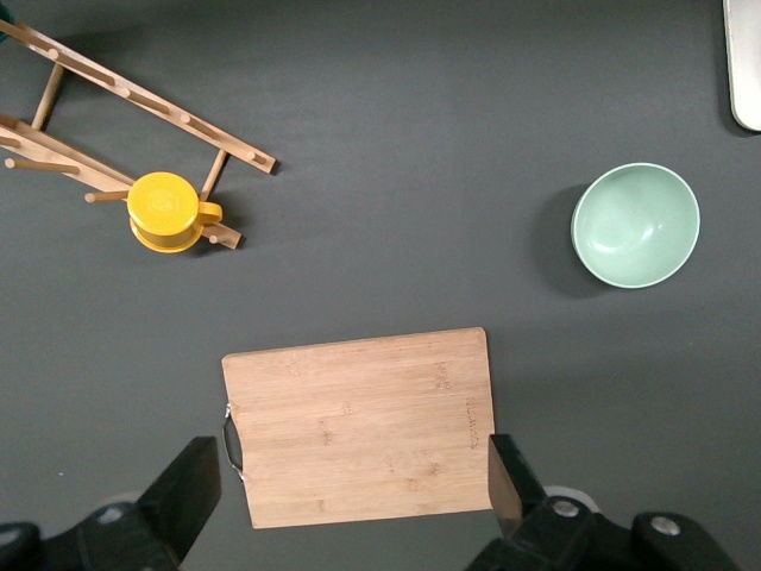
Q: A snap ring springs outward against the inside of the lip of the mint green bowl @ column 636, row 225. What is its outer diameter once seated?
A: approximately 12.0 cm
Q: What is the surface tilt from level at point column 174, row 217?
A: approximately 26 degrees
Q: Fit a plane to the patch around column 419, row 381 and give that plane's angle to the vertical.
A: approximately 89 degrees
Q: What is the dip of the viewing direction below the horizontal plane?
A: approximately 82 degrees
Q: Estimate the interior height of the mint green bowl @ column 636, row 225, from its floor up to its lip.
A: approximately 4.3 cm
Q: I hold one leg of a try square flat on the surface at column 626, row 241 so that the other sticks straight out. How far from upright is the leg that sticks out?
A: approximately 12 degrees
